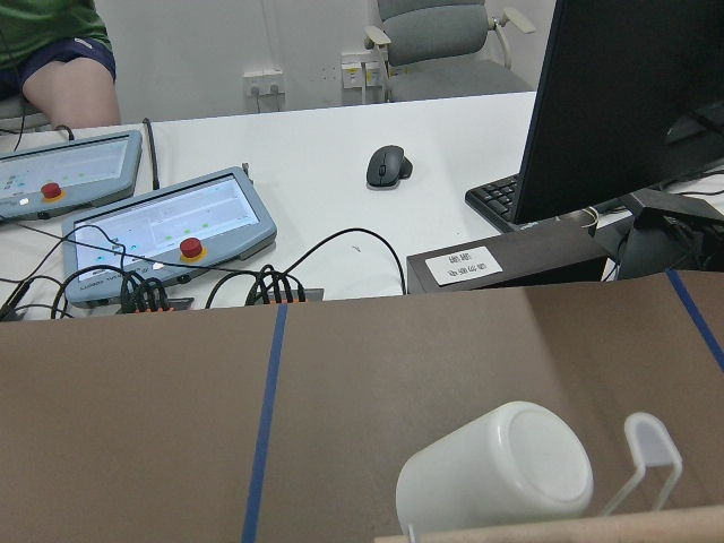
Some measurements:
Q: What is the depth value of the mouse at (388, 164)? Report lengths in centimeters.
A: around 87.9 cm
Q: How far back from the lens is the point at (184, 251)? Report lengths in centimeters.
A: around 71.5 cm
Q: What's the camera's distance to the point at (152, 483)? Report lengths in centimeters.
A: around 41.1 cm
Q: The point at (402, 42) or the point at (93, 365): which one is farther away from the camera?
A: the point at (402, 42)
